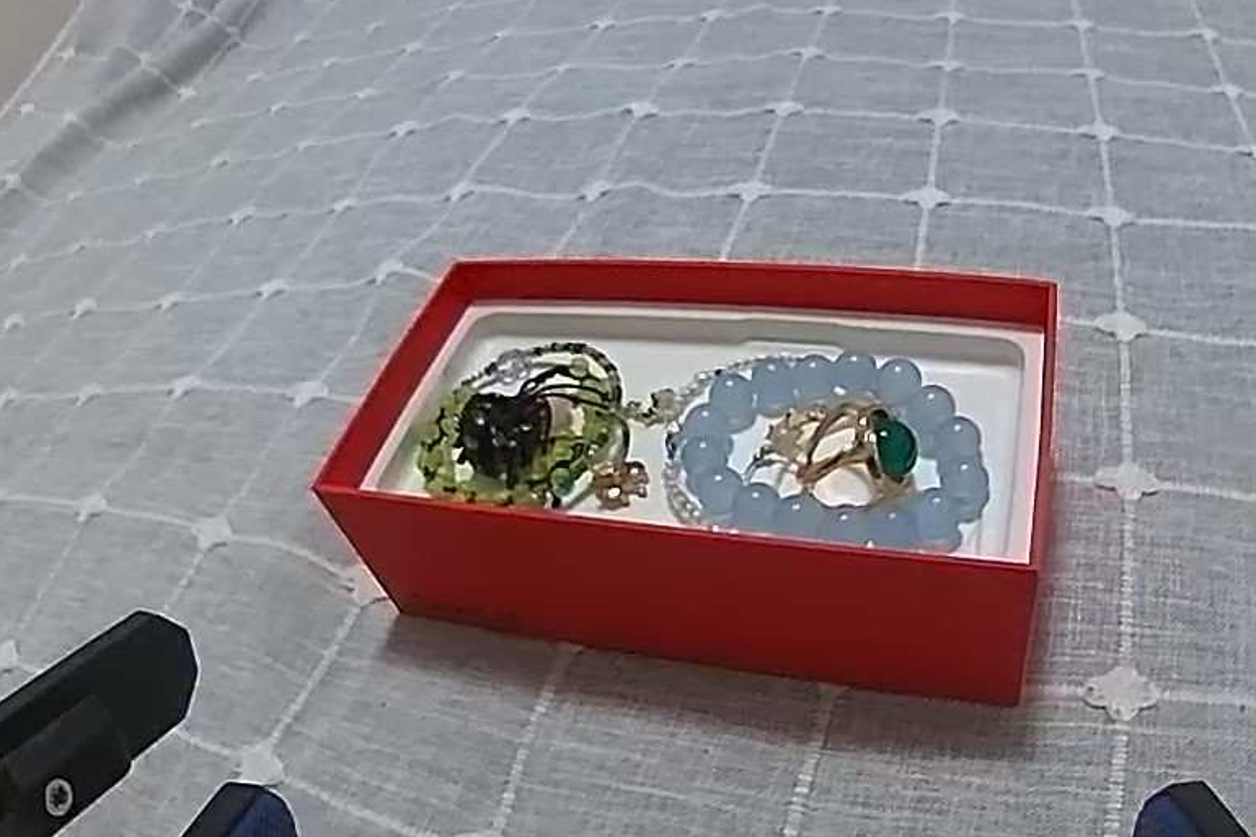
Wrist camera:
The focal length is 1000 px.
Q: answer left or right: which way must the red box @ x=837, y=614 move to be horizontally centred in the image?
A: left
Q: Does the width of the red box @ x=837, y=614 fall short of 7 centimetres? (yes/no)
A: no
